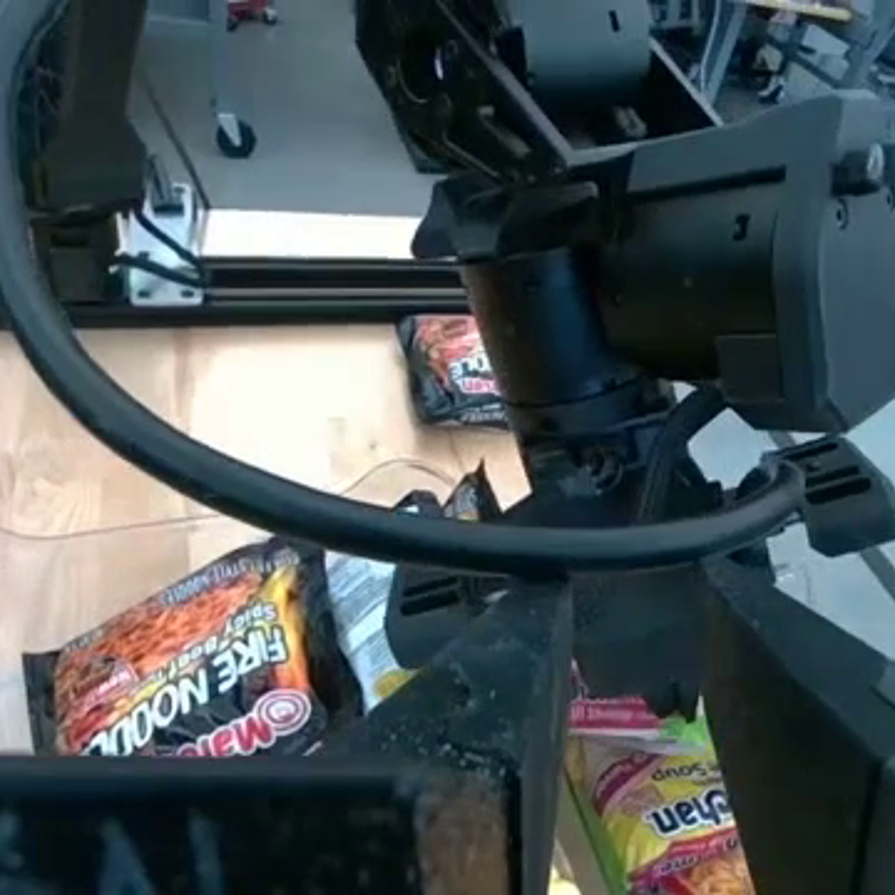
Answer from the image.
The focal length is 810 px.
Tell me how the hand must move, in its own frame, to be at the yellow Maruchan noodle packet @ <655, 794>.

right by 3.5 cm, then down by 21.2 cm, then forward by 18.4 cm

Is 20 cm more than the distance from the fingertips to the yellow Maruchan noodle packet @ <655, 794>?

no

